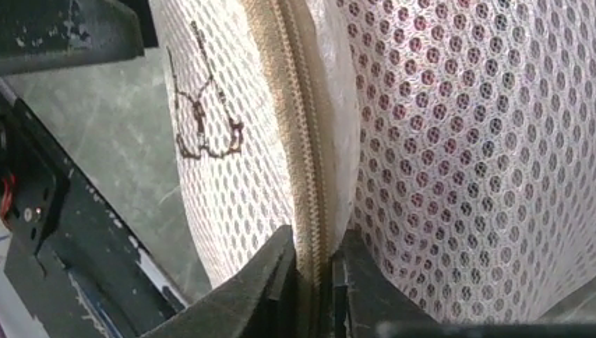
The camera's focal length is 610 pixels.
Prompt: Which has the lower depth value, the point at [101, 309] or the point at [419, 292]?
Response: the point at [419, 292]

Prompt: Which is at a greater distance from the camera, the point at [59, 83] or the point at [334, 59]?
Response: the point at [59, 83]

Prompt: Which is more close to camera, the point at [106, 73] or the point at [469, 204]?
Response: the point at [469, 204]

Prompt: What's the camera's distance to the point at [500, 250] (inches)? Round it.
Response: 5 inches

Prompt: How far do you reckon the point at [419, 292] is from the point at [59, 83] (inches)? Round it.
Response: 16 inches

